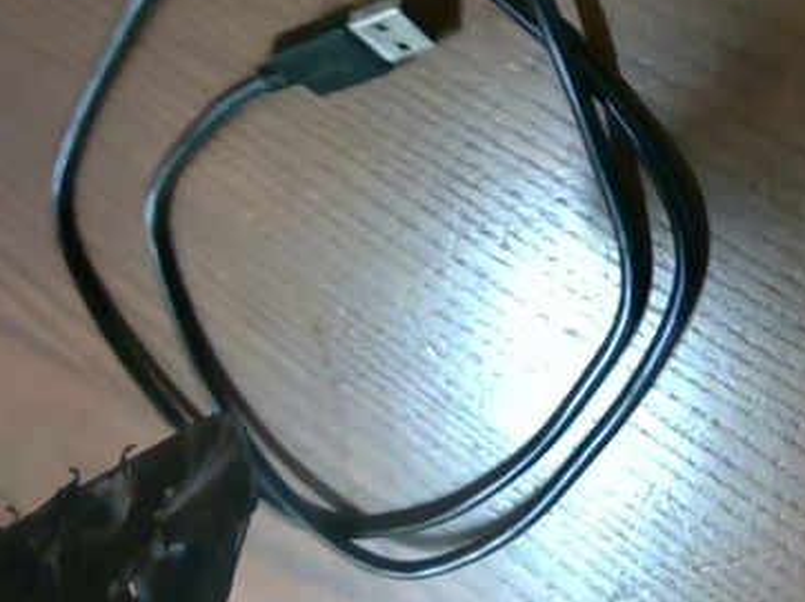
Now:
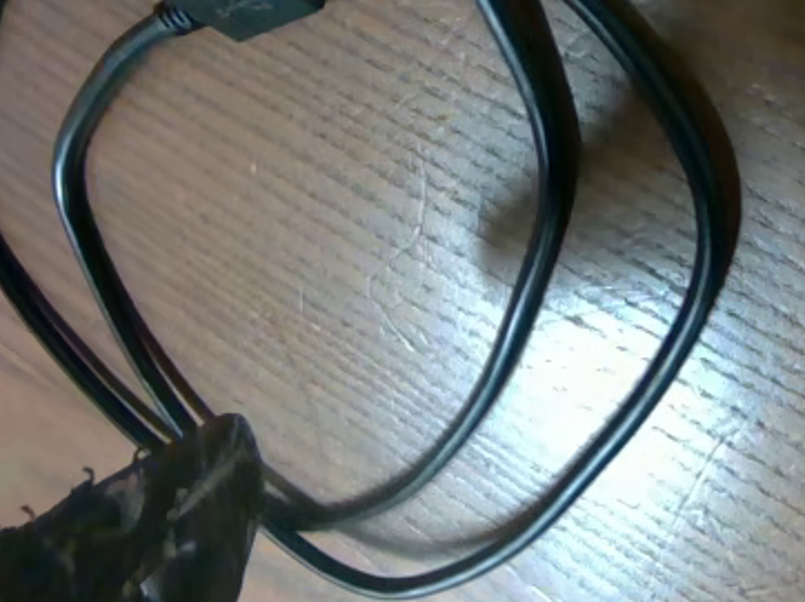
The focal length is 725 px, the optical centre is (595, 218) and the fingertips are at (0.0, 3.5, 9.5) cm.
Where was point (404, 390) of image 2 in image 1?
[424, 389]
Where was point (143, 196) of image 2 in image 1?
[216, 216]
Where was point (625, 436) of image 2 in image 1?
[609, 433]
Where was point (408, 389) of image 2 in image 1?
[427, 389]
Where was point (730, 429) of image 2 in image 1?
[691, 426]
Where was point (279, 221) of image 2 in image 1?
[331, 241]
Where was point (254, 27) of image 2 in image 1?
[333, 86]
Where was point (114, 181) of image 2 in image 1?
[194, 202]
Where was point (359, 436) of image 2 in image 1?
[379, 429]
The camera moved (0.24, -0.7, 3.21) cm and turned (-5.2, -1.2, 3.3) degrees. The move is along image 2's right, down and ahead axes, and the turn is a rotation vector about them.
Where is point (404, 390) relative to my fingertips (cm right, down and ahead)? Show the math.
Match in image 1: (424, 389)
Lens distortion: small
Without the rotation = (424, 389) rotated by (5.2, 1.2, -3.3) degrees = (451, 329)
Parallax in y = 329 - 390 = -61 px
Pixels from centre = 329 - 218 = 111 px
Depth = (focal length · move down - pixels from centre · move ahead) / parallax = (725 · (-0.7) - 111 · 3.21) / (-61) = (-507.5 - 356.31) / (-61) = -863.81 / (-61) = 14.2 cm
Right of the camera = (x - centre x) · depth / focal length = (404 - 595) · 14.2 / 725 = -3.7 cm
Down from the camera = (y - centre y) · depth / focal length = (390 - 218) · 14.2 / 725 = 3.4 cm
From the fingertips = (right, down, depth) - fingertips = (-3.7, 3.4, 14.2) - (0.0, 3.5, 9.5) = (-3.7, -0.1, 4.7) cm
Between the fingers? no
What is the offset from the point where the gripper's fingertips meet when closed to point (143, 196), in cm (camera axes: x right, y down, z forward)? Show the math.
Match in image 1: (216, 216)
Lens distortion: small
Without the rotation = (216, 216) rotated by (5.2, 1.2, -3.3) degrees = (233, 172)
Parallax in x = 233 - 143 = 90 px
Pixels from centre = 233 - 595 = -362 px
Depth = (focal length · move right - pixels from centre · move ahead) / parallax = (725 · 0.24 - (-362) · 3.21) / 90 = (174 - (-1162.02)) / 90 = 1336.02 / 90 = 14.8 cm
Right of the camera = (x - centre x) · depth / focal length = (143 - 595) · 14.8 / 725 = -9.2 cm
Down from the camera = (y - centre y) · depth / focal length = (196 - 218) · 14.8 / 725 = -0.4 cm
From the fingertips = (right, down, depth) - fingertips = (-9.2, -0.4, 14.8) - (0.0, 3.5, 9.5) = (-9.2, -3.9, 5.3) cm
Between the fingers? no
